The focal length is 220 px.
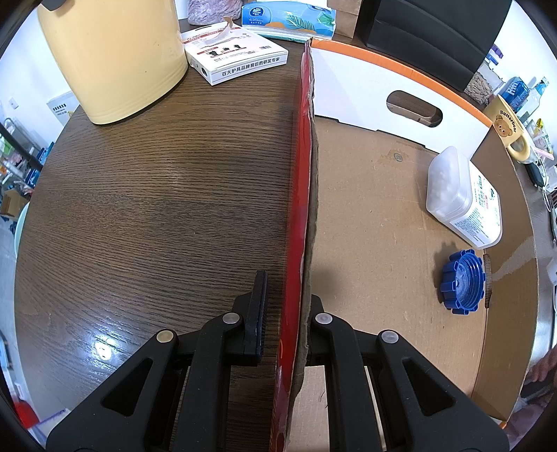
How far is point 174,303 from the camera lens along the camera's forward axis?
120 millimetres

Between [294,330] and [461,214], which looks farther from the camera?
[461,214]

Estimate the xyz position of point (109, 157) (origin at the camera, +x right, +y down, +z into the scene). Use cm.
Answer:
(-15.5, -6.2, 14.7)

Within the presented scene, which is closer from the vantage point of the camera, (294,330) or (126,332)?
(294,330)

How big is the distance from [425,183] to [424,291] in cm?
10.0

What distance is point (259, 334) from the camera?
2.95 inches

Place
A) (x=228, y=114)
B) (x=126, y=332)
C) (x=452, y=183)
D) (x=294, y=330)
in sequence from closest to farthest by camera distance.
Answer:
(x=294, y=330) → (x=126, y=332) → (x=452, y=183) → (x=228, y=114)

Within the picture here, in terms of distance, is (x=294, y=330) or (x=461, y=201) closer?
(x=294, y=330)

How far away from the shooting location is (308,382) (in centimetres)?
11.1

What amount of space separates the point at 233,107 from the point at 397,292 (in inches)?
7.99

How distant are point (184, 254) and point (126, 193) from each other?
0.07 meters

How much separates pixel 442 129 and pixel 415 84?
6.2 centimetres

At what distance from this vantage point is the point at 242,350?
2.67 inches

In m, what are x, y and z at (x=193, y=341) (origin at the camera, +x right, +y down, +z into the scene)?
(-0.032, 0.044, 0.070)

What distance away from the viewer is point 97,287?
0.376ft

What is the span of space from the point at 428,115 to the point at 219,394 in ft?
0.82

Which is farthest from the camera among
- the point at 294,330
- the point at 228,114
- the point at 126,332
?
the point at 228,114

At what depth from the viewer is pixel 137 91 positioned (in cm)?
14.5

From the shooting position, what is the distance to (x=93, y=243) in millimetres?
124

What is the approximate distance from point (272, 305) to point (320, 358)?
6.0 centimetres

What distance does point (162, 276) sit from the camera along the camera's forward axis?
0.408 feet

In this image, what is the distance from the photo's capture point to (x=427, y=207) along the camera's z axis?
155mm

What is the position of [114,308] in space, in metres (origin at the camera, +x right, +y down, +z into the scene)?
(-0.116, 0.059, 0.112)
